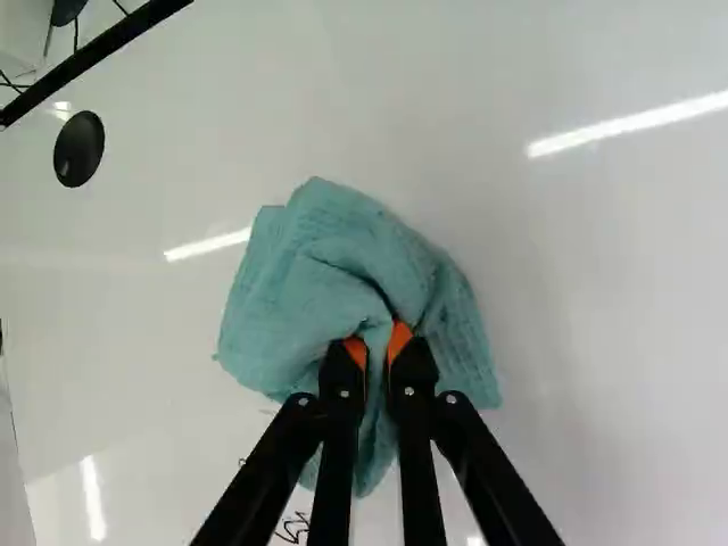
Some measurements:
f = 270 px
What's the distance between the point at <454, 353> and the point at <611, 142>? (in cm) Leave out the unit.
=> 17.7
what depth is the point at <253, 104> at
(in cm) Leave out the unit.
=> 24.6
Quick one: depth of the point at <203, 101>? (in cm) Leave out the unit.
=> 25.9
